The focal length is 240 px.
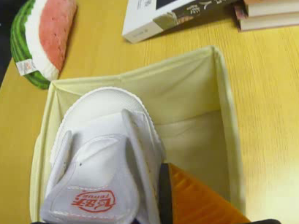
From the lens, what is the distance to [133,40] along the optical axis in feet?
1.524

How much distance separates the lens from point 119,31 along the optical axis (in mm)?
509

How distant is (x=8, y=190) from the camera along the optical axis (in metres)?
0.456

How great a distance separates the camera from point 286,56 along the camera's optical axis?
354 mm

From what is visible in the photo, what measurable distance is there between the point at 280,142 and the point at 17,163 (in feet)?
1.693

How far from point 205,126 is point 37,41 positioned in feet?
1.254

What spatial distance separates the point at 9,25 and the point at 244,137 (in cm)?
86.7

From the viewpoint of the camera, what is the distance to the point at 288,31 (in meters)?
0.365

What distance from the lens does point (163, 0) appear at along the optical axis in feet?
1.312

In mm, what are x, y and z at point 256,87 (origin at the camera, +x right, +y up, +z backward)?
(172, 39, -358)

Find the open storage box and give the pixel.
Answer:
(226, 114)

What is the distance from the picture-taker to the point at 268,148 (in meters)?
0.320

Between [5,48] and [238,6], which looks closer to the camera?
[238,6]

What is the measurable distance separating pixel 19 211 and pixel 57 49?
0.430 metres

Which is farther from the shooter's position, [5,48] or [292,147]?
[5,48]

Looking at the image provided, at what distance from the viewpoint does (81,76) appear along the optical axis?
1.625 ft

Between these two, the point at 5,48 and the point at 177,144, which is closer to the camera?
the point at 177,144

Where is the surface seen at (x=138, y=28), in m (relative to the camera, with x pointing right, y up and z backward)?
(-0.021, 0.180, -0.425)
